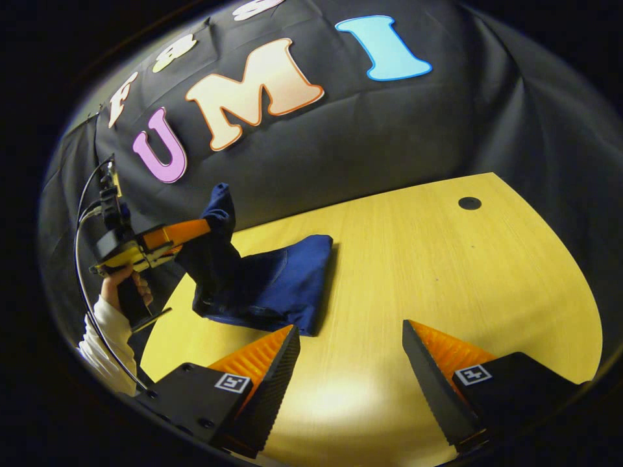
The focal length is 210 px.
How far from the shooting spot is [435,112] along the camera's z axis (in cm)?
36.4

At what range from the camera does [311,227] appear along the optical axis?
0.607 meters

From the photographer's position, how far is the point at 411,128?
415mm

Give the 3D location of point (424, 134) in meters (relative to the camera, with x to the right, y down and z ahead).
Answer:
(0.271, -0.292, 0.417)

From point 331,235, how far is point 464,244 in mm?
319

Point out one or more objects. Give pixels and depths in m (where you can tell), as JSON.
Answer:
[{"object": "white sleeve", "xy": [117, 336]}, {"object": "table", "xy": [452, 272], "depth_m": 0.287}, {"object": "jeans", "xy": [270, 285]}]

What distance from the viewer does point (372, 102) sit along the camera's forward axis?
0.393m

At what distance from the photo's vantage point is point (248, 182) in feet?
2.081

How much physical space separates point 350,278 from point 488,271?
26.0 cm

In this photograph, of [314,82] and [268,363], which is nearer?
[268,363]

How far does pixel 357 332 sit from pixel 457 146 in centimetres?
56.3

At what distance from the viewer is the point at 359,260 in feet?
1.380

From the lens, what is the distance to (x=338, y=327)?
1.020 ft

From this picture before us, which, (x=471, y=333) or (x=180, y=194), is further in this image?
(x=180, y=194)

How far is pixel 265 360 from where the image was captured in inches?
3.78

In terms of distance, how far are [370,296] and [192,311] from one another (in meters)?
0.550

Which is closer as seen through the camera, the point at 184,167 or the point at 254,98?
the point at 254,98

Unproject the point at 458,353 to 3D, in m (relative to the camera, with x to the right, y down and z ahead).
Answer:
(0.077, 0.076, 0.075)
